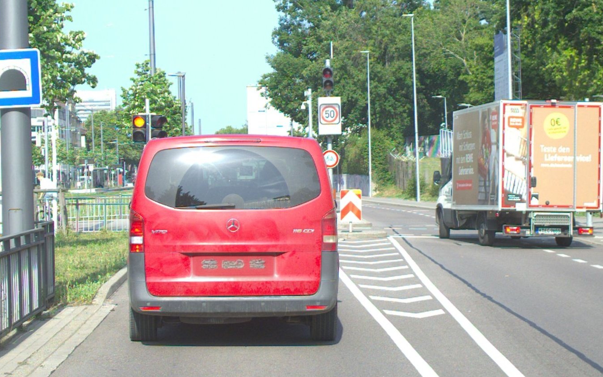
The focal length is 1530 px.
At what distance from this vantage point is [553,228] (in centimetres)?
3142

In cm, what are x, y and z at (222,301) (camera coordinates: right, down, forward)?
(-66, 93, 1270)

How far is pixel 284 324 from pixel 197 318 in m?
1.17

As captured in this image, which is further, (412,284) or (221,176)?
(412,284)

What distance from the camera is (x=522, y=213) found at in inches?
1284

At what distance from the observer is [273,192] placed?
12.7m

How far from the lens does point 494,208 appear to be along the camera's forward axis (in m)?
32.5

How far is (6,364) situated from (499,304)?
287 inches

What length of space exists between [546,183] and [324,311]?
18896mm

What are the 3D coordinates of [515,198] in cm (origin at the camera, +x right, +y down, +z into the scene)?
(434, 20, 3117)

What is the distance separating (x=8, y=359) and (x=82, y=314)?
4048mm

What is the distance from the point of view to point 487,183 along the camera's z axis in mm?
33021

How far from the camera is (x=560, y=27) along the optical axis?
68.2 metres

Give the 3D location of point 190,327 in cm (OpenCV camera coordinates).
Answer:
(-99, 122, 1350)

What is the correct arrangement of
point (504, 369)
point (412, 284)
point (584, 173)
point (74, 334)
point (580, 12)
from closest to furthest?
1. point (504, 369)
2. point (74, 334)
3. point (412, 284)
4. point (584, 173)
5. point (580, 12)

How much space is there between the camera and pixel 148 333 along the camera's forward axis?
43.1 ft

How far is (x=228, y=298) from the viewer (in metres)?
12.7

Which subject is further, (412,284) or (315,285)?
(412,284)

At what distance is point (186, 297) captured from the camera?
499 inches

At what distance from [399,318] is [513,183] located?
15.3 meters

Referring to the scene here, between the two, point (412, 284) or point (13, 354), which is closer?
point (13, 354)

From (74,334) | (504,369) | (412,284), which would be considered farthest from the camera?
(412,284)

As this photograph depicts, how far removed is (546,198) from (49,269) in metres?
16.8
